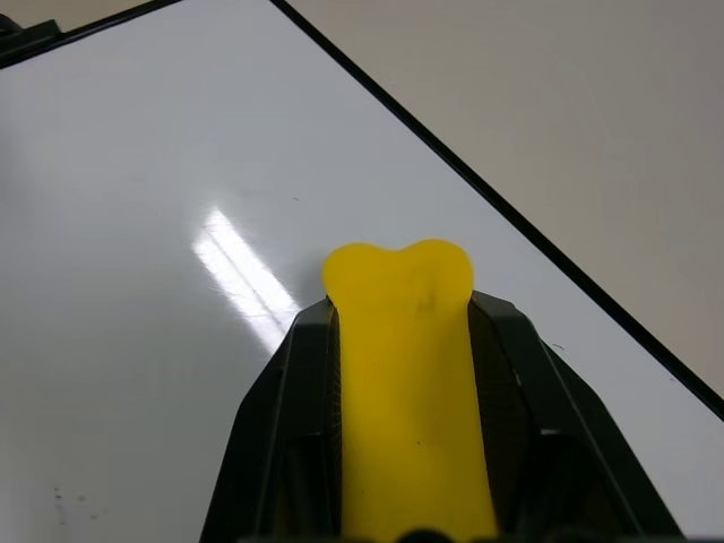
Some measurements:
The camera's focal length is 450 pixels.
- depth of the eraser near column 407, row 361 (cm): 8.7
- sensor-to-spot at column 403, row 149 distance (cm): 14.0
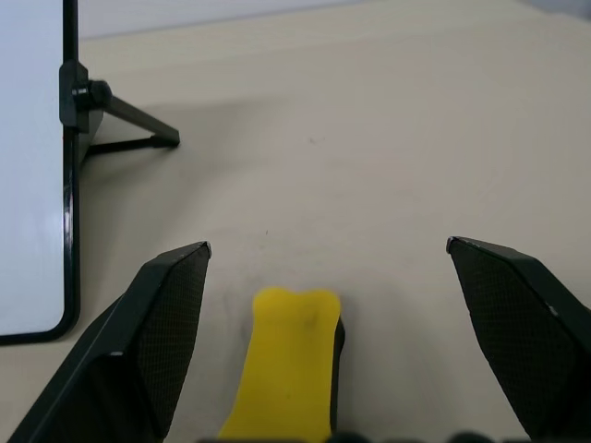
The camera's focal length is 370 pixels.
- depth of the eraser near column 285, row 368 (cm): 11.7
- sensor-to-spot at column 126, row 151 distance (cm): 25.4
